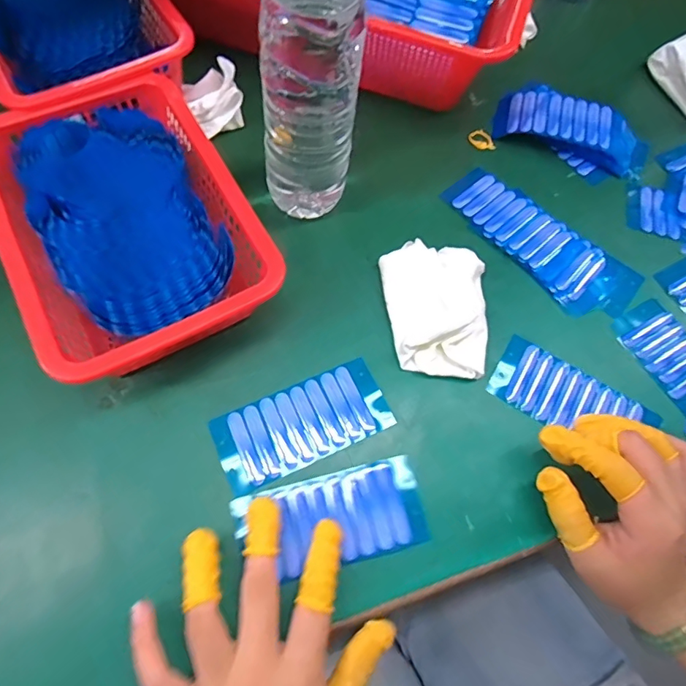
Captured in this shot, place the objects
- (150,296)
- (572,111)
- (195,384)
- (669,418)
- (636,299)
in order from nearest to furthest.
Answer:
(150,296) < (195,384) < (669,418) < (636,299) < (572,111)

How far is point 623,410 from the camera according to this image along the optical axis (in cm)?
37.1

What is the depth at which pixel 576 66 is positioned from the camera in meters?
0.573

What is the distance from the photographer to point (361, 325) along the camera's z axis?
37.0 centimetres

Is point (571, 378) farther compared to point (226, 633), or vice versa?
point (571, 378)

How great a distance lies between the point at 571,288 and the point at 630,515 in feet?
0.582

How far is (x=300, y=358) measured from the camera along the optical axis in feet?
1.169

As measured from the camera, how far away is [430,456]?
0.340 m

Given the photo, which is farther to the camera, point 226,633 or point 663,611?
point 663,611

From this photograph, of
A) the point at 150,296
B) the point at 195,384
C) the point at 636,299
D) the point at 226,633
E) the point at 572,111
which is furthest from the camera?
the point at 572,111

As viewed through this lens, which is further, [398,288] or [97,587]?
[398,288]

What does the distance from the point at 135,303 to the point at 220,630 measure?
0.636 ft

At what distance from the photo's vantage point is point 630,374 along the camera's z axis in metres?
0.383

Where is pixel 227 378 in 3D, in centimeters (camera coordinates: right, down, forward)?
(-8.3, 2.5, 34.3)

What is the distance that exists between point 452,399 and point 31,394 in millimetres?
291

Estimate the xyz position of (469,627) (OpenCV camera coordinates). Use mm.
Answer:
(108, 245, 438)

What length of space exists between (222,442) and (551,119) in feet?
1.335

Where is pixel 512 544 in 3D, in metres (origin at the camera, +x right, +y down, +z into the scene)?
(0.109, 0.129, 0.325)

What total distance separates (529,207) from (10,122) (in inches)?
16.38

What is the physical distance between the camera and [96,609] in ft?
0.931

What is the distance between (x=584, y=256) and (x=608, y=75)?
28.9cm

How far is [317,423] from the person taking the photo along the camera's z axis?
13.45 inches

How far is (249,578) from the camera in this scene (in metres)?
0.279
